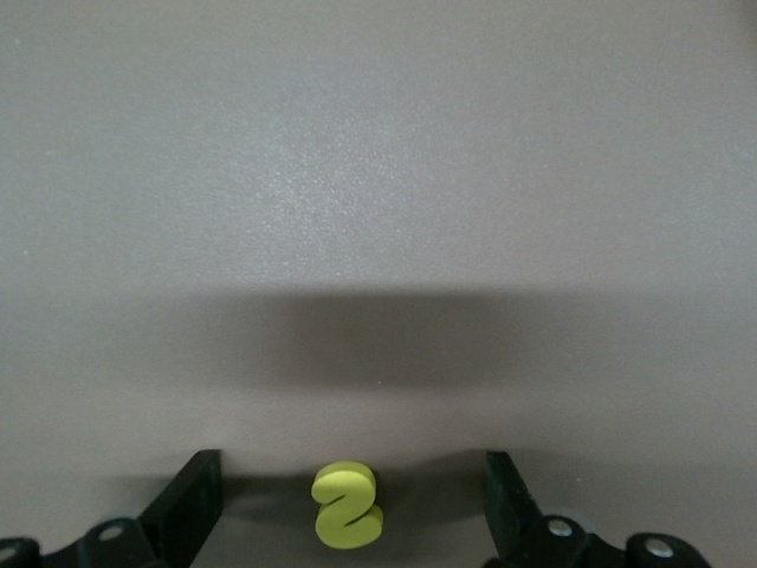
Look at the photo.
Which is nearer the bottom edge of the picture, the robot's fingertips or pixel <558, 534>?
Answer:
Pixel <558, 534>.
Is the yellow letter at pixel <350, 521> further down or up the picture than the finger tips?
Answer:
Down.
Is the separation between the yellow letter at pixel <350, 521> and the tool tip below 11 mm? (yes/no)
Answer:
No.
